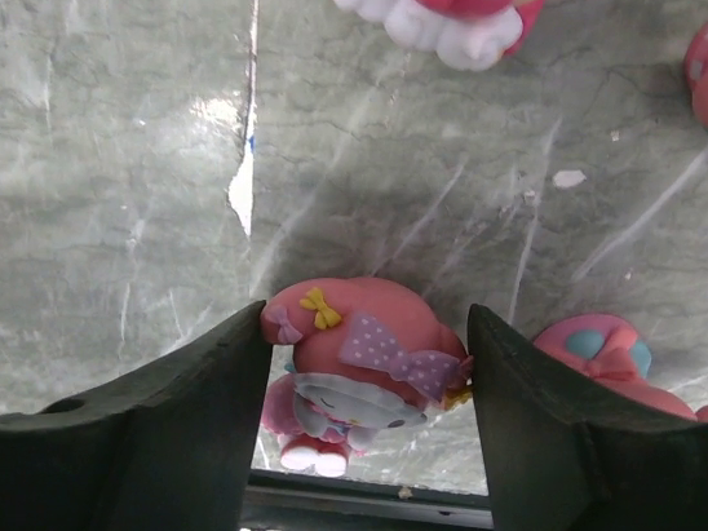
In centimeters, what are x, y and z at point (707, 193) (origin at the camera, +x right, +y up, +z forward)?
(9.6, 2.0, 13.0)

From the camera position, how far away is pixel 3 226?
0.498ft

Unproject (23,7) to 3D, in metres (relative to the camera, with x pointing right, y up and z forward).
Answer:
(-0.076, 0.060, 0.120)

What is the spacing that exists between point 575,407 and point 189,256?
0.115 metres

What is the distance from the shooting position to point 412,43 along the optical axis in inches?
3.58

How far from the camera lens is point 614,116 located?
4.80 inches

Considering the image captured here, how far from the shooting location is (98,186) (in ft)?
0.469

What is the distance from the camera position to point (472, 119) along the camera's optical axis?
12.5cm

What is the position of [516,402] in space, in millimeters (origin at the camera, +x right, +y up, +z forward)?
(25, -21, 77)

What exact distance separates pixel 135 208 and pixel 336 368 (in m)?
0.074

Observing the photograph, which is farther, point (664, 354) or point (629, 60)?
point (664, 354)

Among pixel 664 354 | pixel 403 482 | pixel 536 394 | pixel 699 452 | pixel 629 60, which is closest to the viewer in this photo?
pixel 699 452

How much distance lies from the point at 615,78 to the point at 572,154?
2.0 cm

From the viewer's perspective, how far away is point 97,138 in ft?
0.445

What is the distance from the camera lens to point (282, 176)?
0.137m

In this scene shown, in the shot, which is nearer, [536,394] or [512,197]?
[536,394]

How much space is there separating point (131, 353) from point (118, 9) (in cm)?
10.6

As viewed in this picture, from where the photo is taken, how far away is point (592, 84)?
0.389ft

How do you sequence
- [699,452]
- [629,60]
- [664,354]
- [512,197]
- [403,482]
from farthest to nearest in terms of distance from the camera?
[403,482], [664,354], [512,197], [629,60], [699,452]

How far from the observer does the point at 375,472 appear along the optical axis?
197mm

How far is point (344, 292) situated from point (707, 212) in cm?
10.2

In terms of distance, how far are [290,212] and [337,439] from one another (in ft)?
0.207

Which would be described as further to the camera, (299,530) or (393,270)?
(299,530)
